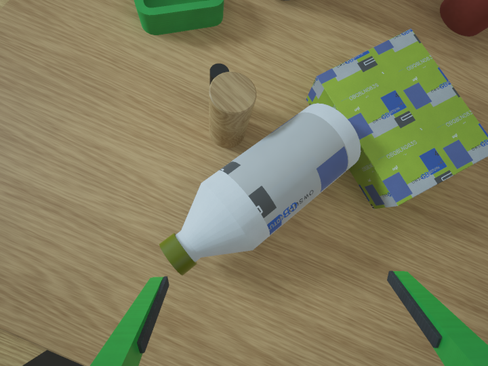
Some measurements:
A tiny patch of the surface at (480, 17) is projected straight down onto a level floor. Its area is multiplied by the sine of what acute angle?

5°.

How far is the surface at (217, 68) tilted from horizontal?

0°.

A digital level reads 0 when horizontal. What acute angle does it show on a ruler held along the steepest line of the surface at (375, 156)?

10°.

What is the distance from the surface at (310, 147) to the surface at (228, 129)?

7 centimetres.

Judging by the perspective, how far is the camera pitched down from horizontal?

74°.

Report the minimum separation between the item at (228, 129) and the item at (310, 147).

2 centimetres.

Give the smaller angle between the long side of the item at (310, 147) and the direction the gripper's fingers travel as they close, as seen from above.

37°.

